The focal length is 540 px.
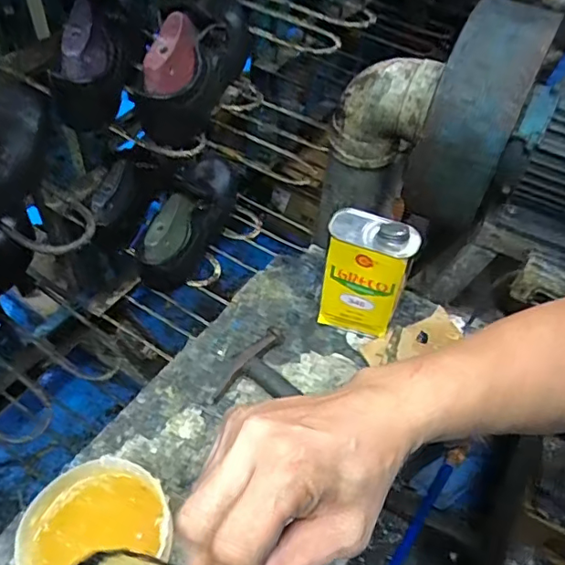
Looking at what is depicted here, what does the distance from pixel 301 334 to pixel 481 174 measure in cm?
32.8

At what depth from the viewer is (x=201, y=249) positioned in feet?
2.775

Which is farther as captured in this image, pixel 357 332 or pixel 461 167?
pixel 357 332

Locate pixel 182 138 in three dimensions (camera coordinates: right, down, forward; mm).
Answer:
(-125, -180, 683)

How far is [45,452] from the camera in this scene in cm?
135.7

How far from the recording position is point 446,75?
636mm

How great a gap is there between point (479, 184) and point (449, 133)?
3.91 inches

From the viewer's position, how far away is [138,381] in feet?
4.751

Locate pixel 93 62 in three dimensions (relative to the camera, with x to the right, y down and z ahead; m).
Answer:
(-0.217, -0.253, 0.632)

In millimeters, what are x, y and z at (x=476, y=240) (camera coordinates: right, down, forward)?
(280, -61, 790)

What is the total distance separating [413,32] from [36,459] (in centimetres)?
139.9

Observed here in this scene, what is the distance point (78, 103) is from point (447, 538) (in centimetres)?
112.5

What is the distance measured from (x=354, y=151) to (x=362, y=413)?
0.625m

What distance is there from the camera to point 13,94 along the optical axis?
0.625 meters

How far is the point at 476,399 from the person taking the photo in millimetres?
333

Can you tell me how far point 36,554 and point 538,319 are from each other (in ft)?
1.759

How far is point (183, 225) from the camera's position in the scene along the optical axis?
0.820 metres

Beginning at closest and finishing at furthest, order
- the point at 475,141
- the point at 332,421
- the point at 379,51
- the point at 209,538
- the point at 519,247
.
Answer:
1. the point at 209,538
2. the point at 332,421
3. the point at 475,141
4. the point at 519,247
5. the point at 379,51

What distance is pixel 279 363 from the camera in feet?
2.509

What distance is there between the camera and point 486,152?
0.669m

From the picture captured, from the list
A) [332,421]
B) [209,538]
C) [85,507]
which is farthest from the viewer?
[85,507]

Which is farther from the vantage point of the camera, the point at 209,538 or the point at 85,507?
the point at 85,507

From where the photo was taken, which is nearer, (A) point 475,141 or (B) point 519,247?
(A) point 475,141
